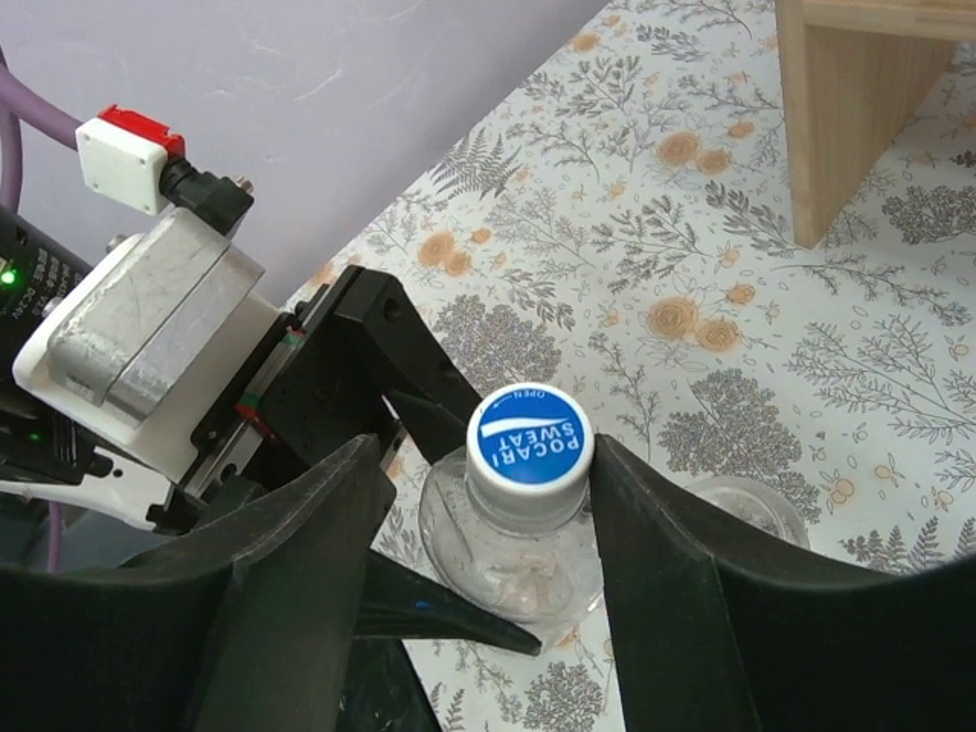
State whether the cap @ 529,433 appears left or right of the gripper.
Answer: right
